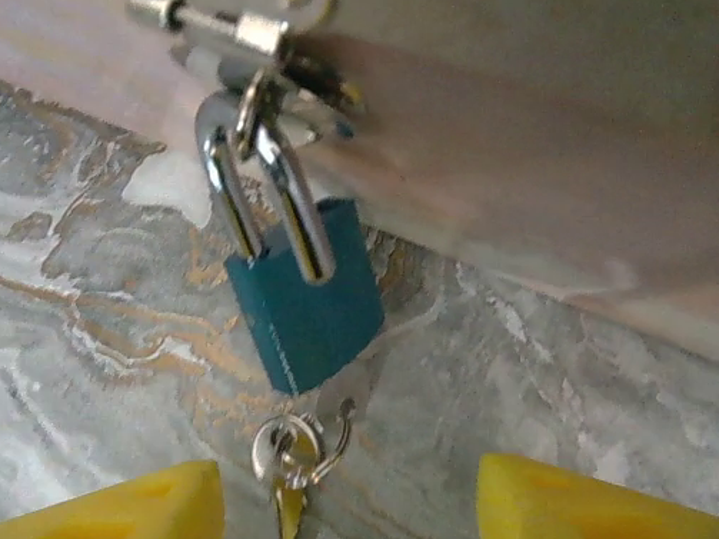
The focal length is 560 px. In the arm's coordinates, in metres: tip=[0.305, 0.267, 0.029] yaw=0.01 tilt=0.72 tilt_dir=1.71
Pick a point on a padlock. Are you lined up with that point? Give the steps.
Padlock: at (303, 305)
Spot straight below the gripper: (357, 479)
Offset right in the picture ≈ -0.005 m
Offset up in the picture ≈ 0.028 m
Picture right, in the arm's axes = (cos(yaw), sin(yaw)) = (cos(0.01), sin(0.01)) = (1.000, 0.010)
Picture up, in the arm's axes = (-sin(yaw), cos(yaw)) = (-0.010, 1.000)
Move = offset right * picture right + offset up * picture up = -0.005 * (1.000, 0.010) + 0.028 * (-0.010, 1.000) = (-0.005, 0.028) m
New position = tip + move = (0.305, 0.267) + (-0.005, 0.028) = (0.300, 0.295) m
Distance to move = sqrt((-0.005)^2 + 0.028^2) = 0.028 m
Lined up (within 0.02 m)? 0.028 >= 0.02, so no
